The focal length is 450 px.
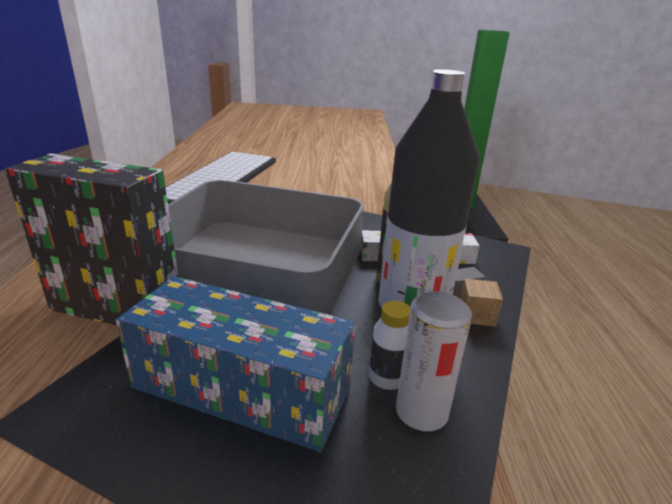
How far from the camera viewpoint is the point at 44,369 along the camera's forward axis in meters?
0.49

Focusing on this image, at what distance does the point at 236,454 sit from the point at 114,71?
1.63 metres

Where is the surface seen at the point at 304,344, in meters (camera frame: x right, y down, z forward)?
(-0.029, 0.085, 0.409)

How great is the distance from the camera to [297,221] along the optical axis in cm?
79.3

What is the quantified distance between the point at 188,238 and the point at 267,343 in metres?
0.41

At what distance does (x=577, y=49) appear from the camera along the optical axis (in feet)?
8.05

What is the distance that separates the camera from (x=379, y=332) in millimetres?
465

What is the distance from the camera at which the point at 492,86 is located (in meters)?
1.76

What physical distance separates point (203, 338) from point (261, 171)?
0.74 meters

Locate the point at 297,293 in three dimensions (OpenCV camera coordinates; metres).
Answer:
(-0.047, 0.051, 0.548)

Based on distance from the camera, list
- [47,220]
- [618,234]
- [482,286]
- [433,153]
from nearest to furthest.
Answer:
1. [433,153]
2. [47,220]
3. [482,286]
4. [618,234]

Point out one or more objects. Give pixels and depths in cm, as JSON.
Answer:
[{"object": "bottle", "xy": [429, 196], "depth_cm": 45.2}, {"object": "box", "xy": [240, 358], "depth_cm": 39.4}, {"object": "block", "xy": [482, 301], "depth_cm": 57.9}]

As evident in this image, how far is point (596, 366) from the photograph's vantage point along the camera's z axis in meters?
1.43

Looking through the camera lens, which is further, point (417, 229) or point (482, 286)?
point (482, 286)

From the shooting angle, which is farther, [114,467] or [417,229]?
[417,229]

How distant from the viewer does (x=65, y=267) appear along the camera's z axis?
538mm

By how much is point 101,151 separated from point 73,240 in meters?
1.24

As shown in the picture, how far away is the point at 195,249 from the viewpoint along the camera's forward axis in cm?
73.6
